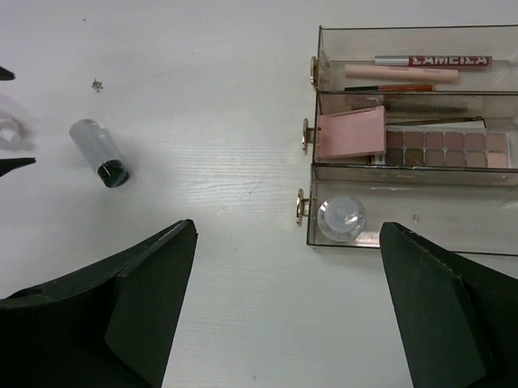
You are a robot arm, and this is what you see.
[request] Could you work out how far sideways the hand must move to line up with the small round compact at (342, 217)? Reply in plain English.
[reply] From here, 44 millimeters right.
[request] Does the brown palette at (447, 149) sit on the left-hand side of the gripper in this picture?
[reply] no
[request] How much left-right adjustment before the fingers are lined up with the pink square at (352, 133)? Reply in plain English.
[reply] Looks like 71 millimeters right.
[request] Tell me how much farther the gripper must advance to line up with the pink square at (352, 133). Reply in plain English.
[reply] Around 210 millimeters to go.
